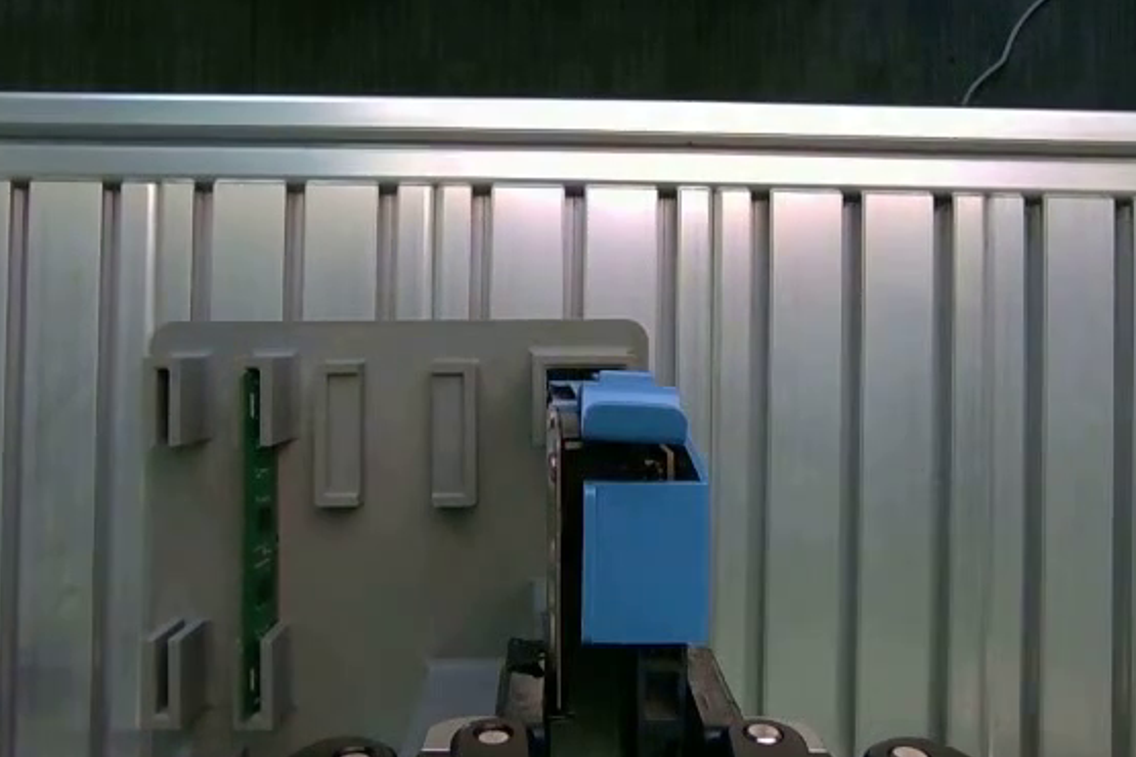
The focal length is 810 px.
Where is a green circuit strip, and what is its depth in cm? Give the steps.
Location: (258, 459)
Opposite edges: (259, 373), (259, 710)
Size in the image = 710 − 373 = 337 px
Real size ≈ 13.2 cm
Distance = focal length × real size ÷ size in the image = 810 × 13.2 ÷ 337 = 31.7 cm
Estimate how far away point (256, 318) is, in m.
0.340
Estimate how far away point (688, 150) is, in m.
0.345
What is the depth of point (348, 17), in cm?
115.9
